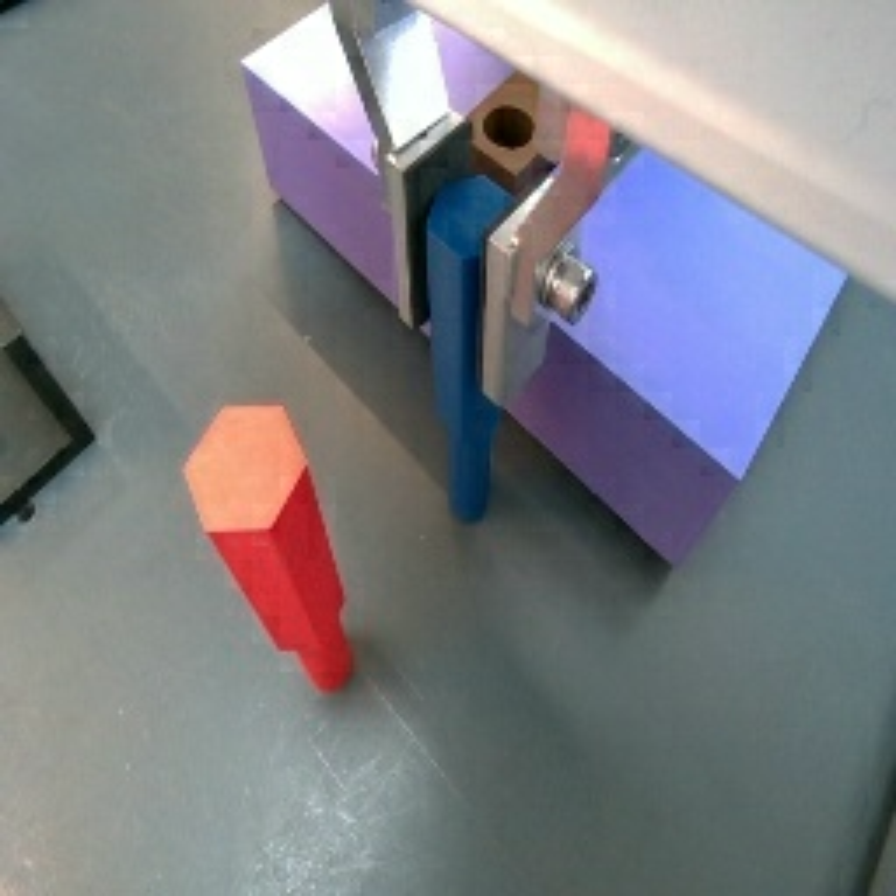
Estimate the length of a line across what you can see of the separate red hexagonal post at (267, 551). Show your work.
Real size ~ 2.2 cm
Opposite edges: (225, 564), (326, 535)
Apparent size = sqrt((326 - 225)**2 + (564 - 535)**2) = 105 px
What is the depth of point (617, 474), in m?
0.189
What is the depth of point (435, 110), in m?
0.135
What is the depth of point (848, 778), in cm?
17.1
